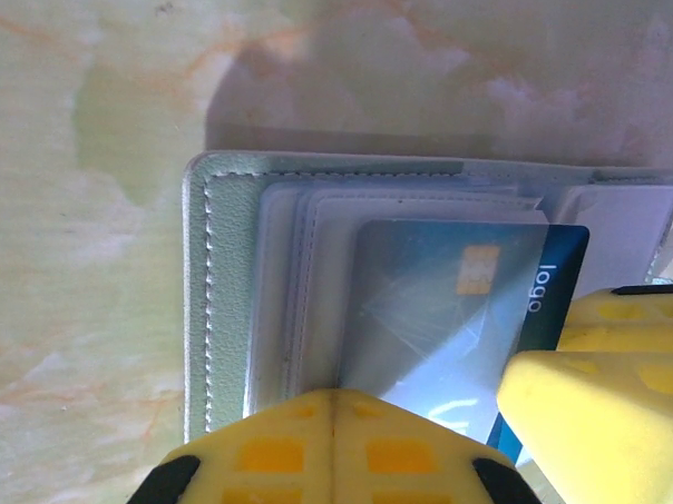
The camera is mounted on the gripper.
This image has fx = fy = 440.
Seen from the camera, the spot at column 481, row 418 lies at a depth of 106mm.
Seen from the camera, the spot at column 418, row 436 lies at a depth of 71mm.
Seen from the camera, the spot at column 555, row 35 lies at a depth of 104mm.
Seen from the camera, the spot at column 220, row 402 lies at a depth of 88mm.
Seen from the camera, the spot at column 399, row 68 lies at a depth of 85mm.
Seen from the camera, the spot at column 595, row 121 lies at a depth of 123mm.
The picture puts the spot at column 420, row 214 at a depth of 83mm.
